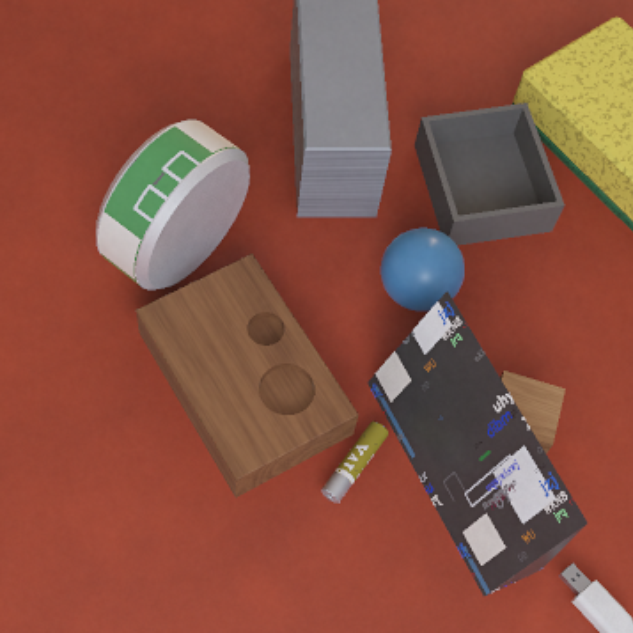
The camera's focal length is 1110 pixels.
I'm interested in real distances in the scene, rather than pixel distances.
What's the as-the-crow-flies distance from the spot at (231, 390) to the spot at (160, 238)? 8.1 cm
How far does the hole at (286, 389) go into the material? 0.6 cm
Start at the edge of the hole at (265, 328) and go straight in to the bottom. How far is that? 0.6 cm
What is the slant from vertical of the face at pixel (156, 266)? 0 deg
